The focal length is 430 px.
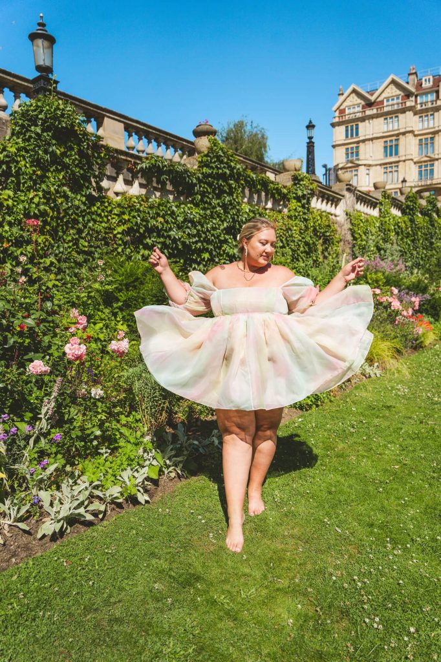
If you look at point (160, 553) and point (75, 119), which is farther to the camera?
point (75, 119)

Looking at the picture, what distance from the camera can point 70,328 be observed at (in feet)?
14.0

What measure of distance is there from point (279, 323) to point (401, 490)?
1932 millimetres

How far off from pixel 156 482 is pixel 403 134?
5100 cm

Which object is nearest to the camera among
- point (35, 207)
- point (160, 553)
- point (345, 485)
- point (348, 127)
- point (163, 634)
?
point (163, 634)

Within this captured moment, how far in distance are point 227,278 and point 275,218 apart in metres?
7.07

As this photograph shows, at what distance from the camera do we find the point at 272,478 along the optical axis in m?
3.89

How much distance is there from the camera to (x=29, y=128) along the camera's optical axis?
559 centimetres

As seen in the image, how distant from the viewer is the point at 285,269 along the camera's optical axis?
325 cm

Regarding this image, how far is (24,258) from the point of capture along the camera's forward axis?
5.19 meters

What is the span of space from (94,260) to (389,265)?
868 centimetres

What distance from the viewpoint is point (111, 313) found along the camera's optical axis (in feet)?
18.5

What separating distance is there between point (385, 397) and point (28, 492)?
15.6 feet

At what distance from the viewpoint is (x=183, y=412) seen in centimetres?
492

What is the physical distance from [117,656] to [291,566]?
45.8 inches

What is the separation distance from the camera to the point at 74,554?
2.77 meters

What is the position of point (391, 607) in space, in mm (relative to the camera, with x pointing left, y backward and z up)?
(-948, -2375, -1533)

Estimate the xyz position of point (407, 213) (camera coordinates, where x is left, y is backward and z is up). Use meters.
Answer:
(-8.02, -18.42, 5.05)

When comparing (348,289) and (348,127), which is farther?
(348,127)

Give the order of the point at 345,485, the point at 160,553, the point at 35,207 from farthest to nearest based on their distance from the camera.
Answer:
the point at 35,207, the point at 345,485, the point at 160,553

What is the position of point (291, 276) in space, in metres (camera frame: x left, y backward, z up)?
(-0.54, -3.27, 0.42)

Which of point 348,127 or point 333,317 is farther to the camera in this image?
point 348,127

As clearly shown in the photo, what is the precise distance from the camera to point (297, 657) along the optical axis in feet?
6.91
